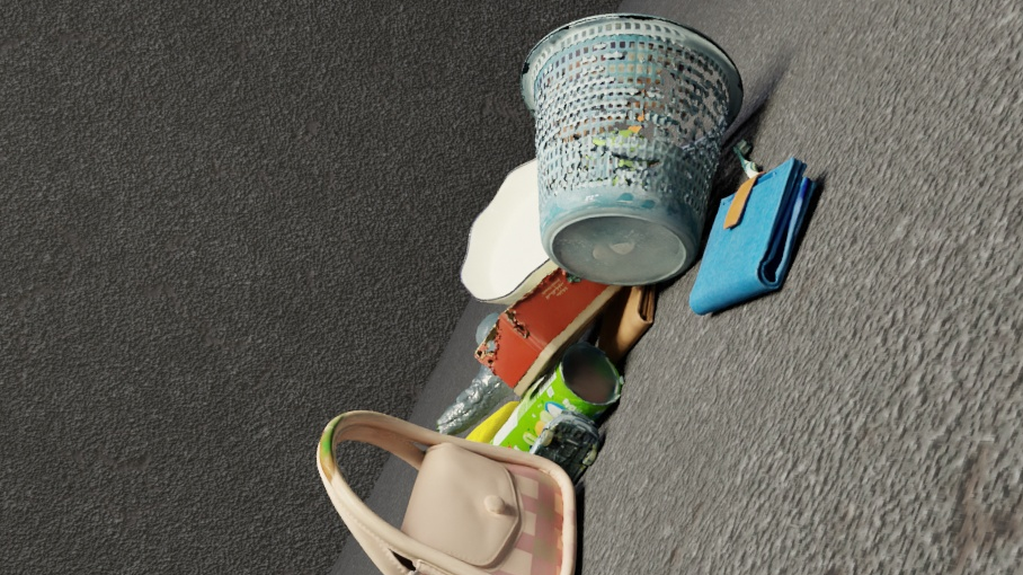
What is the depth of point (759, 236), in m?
0.787
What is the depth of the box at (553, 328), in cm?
105.2
